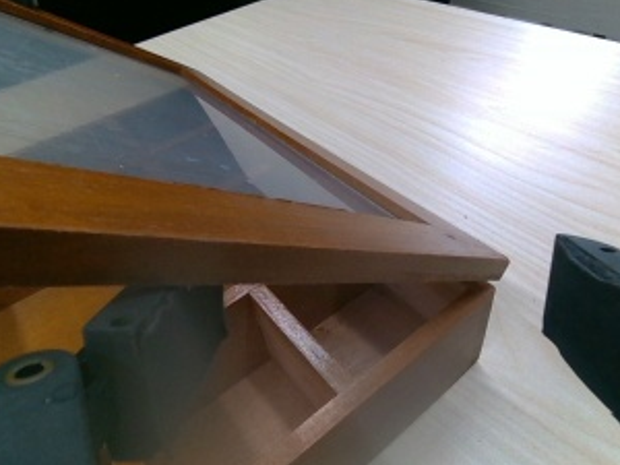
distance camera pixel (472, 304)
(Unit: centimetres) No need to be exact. About 16 centimetres
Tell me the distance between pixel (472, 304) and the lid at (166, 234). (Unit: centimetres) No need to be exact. About 13 centimetres
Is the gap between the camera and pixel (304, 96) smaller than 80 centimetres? Yes
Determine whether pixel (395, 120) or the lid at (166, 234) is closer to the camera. The lid at (166, 234)
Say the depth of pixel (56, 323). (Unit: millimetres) About 237 millimetres
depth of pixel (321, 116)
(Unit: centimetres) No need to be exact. About 37 centimetres
